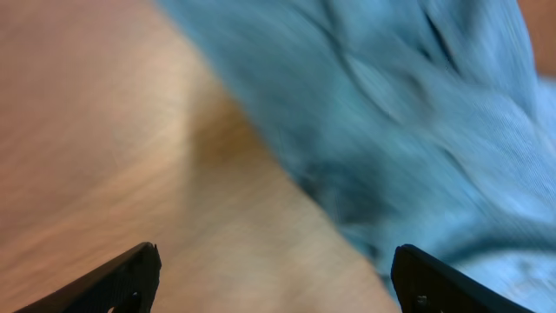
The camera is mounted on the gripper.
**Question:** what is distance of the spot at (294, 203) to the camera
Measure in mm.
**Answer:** About 227 mm.

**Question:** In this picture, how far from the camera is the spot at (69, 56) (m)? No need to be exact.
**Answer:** About 0.18 m.

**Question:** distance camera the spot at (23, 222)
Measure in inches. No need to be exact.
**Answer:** About 8 in.

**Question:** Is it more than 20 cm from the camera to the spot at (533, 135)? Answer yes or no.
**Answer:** Yes.

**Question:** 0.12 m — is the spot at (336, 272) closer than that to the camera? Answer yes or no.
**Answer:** No.

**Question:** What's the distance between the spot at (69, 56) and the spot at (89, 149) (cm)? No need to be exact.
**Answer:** About 6 cm.

